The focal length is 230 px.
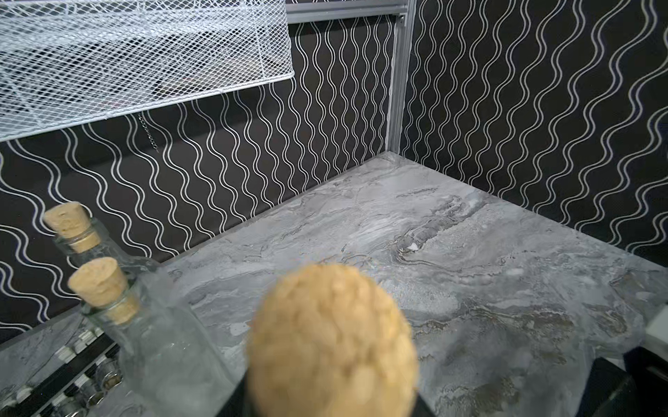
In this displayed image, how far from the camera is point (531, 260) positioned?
1.484 ft

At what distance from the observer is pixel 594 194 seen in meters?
0.494

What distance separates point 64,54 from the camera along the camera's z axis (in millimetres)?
247

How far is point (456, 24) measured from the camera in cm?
58.3

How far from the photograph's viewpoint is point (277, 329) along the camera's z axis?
6.7 centimetres

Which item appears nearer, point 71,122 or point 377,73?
point 71,122

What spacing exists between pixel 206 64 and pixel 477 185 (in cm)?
73.2

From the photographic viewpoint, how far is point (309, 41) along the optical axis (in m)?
0.548

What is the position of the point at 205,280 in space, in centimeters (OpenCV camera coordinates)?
(-24.0, 15.4, 45.6)

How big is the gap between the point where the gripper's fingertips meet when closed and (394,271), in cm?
38.7

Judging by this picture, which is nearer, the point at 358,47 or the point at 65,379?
the point at 65,379

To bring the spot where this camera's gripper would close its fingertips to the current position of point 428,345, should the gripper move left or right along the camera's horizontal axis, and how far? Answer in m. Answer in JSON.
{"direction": "right", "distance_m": 0.149}

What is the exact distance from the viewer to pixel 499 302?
1.290 ft

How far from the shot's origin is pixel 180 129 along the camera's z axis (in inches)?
17.97

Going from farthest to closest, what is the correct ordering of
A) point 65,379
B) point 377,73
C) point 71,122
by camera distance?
point 377,73, point 65,379, point 71,122

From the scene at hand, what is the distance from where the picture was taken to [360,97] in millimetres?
712

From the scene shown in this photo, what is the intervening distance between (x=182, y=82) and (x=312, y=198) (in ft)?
1.297

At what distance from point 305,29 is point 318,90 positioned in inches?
5.01

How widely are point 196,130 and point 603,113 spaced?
2.585 feet

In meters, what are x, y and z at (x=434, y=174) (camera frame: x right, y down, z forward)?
(0.319, -0.063, 0.707)

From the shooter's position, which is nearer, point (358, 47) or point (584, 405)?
point (584, 405)

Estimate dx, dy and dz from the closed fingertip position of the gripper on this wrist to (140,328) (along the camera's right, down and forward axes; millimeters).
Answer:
(-129, 34, 65)

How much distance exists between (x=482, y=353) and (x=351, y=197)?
0.404 meters

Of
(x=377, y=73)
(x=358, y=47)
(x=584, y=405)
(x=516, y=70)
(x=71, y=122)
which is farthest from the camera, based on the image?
(x=377, y=73)

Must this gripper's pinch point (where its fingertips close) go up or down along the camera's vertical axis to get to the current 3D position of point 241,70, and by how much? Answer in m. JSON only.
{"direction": "up", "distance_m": 0.229}

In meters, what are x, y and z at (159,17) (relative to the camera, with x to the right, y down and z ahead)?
(-0.209, -0.207, 0.288)

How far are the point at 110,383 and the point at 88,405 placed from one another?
0.086 feet
